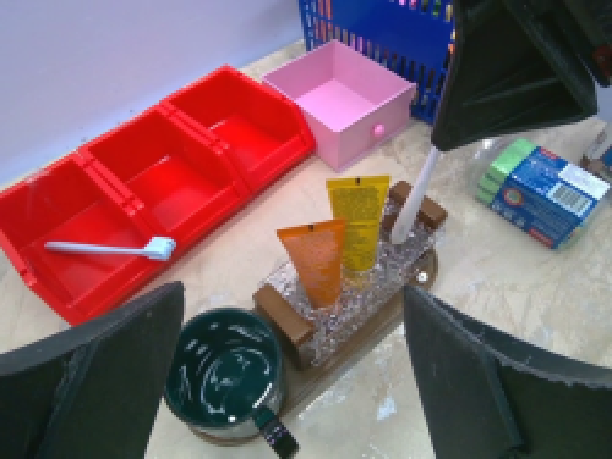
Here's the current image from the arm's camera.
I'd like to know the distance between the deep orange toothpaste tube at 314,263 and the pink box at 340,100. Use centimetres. The vector from the deep orange toothpaste tube at 314,263 to the pink box at 340,100 has a length of 41.5 cm.
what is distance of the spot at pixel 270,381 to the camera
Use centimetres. The scene depth at the spot at pixel 270,381 is 31.9 cm.
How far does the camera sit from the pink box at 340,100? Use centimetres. In camera coordinates, the pink box at 340,100 has a depth of 60.9 cm.
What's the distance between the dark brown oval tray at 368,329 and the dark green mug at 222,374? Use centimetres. The 3D distance between the dark brown oval tray at 368,329 and the dark green mug at 222,374 comes to 14.2 cm.
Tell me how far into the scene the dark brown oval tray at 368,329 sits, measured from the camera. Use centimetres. In camera coordinates, the dark brown oval tray at 368,329 has a depth of 36.2 cm.
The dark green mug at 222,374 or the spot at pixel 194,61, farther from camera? In terms of distance to the camera, between the dark green mug at 222,374 and the spot at pixel 194,61 the larger belongs to the spot at pixel 194,61.
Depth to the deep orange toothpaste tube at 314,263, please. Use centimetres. Relative to the camera, the deep orange toothpaste tube at 314,263 sits at a depth of 27.2 cm.
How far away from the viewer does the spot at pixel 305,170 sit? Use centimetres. From where the picture was taken, the spot at pixel 305,170 is about 52.9 cm away.
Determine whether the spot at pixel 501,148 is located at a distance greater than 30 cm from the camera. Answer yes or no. Yes.
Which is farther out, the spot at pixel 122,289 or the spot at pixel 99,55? Out of the spot at pixel 122,289 and the spot at pixel 99,55, the one further from the camera is the spot at pixel 99,55.
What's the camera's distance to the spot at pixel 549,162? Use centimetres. Looking through the camera, the spot at pixel 549,162 is about 43.9 cm away.
